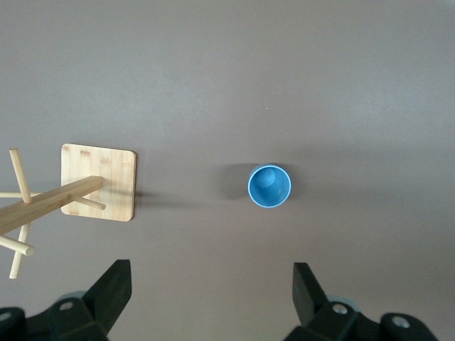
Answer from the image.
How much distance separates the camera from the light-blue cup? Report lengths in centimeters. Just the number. 59.5
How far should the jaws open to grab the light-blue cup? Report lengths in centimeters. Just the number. 8.9
